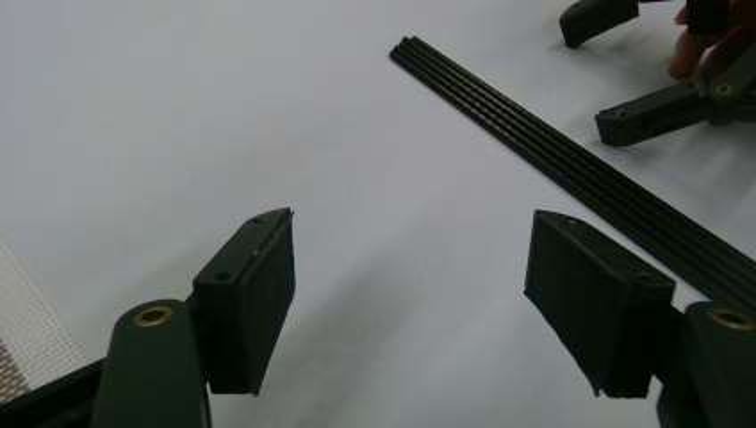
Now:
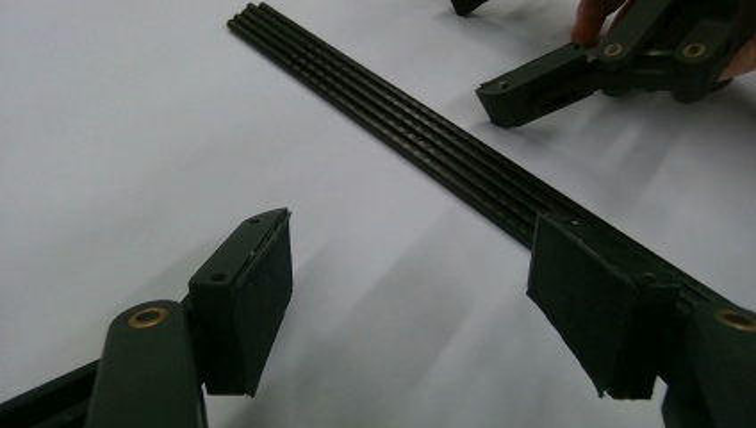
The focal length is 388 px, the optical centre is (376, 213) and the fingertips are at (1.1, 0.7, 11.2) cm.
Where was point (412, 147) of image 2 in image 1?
[540, 157]
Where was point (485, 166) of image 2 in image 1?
[601, 177]
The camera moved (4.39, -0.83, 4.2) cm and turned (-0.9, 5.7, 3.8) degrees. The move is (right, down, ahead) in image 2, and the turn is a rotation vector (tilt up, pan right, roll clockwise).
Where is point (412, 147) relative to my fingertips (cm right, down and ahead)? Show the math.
Match in image 1: (540, 157)
Lens distortion: small
Without the rotation = (540, 157) rotated by (0.9, -5.7, -3.8) degrees = (493, 144)
Parallax in x = 493 - 412 = 81 px
Pixels from centre = 493 - 376 = 117 px
Depth = (focal length * move right - pixels from centre * move ahead) / parallax = (388 * 4.39 - 117 * 4.2) / 81 = (1703.32 - 491.4) / 81 = 1211.92 / 81 = 15.0 cm
Right of the camera = (x - centre x) * depth / focal length = (412 - 376) * 15.0 / 388 = 1.4 cm
Down from the camera = (y - centre y) * depth / focal length = (147 - 213) * 15.0 / 388 = -2.6 cm
Offset = (right, down, depth) - fingertips = (1.4, -2.6, 15.0) - (1.1, 0.7, 11.2) = (0.3, -3.3, 3.8) cm
Would the fingertips close on that exact spot? no
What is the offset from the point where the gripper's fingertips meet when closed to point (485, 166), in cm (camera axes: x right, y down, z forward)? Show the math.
Match in image 1: (601, 177)
Lens distortion: small
Without the rotation = (601, 177) rotated by (0.9, -5.7, -3.8) degrees = (550, 160)
Parallax in x = 550 - 485 = 65 px
Pixels from centre = 550 - 376 = 174 px
Depth = (focal length * move right - pixels from centre * move ahead) / parallax = (388 * 4.39 - 174 * 4.2) / 65 = (1703.32 - 730.8) / 65 = 972.52 / 65 = 15.0 cm
Right of the camera = (x - centre x) * depth / focal length = (485 - 376) * 15.0 / 388 = 4.2 cm
Down from the camera = (y - centre y) * depth / focal length = (166 - 213) * 15.0 / 388 = -1.8 cm
Offset = (right, down, depth) - fingertips = (4.2, -1.8, 15.0) - (1.1, 0.7, 11.2) = (3.1, -2.5, 3.8) cm
Would the fingertips close on that exact spot? no
